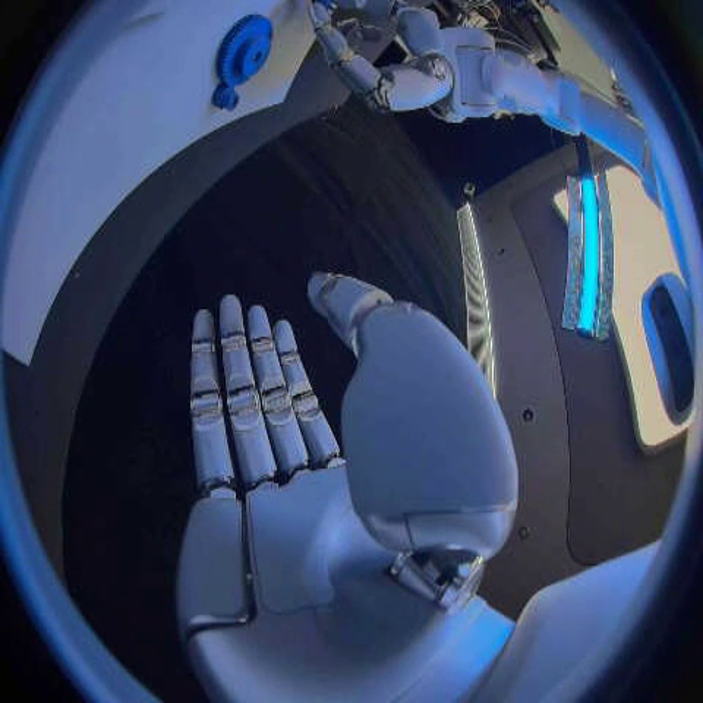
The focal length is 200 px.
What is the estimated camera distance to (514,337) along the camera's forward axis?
4.467ft

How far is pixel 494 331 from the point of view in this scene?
5.044 feet

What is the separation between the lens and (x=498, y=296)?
158.9 cm

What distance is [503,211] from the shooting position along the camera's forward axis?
171.8 centimetres

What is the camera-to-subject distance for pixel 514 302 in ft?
4.690

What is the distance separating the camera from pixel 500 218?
1741 mm

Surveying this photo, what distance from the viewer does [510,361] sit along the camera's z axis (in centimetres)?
134.1

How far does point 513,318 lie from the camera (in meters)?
1.412
